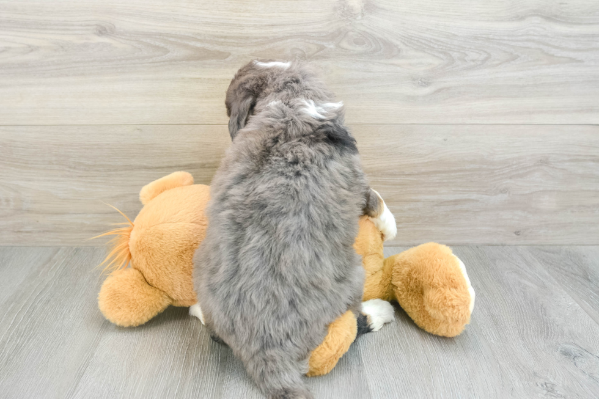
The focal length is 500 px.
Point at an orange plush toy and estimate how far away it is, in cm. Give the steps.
Position in the image: (186, 230)
Edge pixels: (101, 236), (474, 300)
Apparent size = √((474 - 101)² + (300 - 236)²) = 378 px
Real size ≈ 46.0 cm
Distance = focal length × real size / apparent size = 500 × 46.0 / 378 = 60.8 cm
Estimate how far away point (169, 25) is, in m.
0.680
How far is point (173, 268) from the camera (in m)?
0.600
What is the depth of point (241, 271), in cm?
51.5
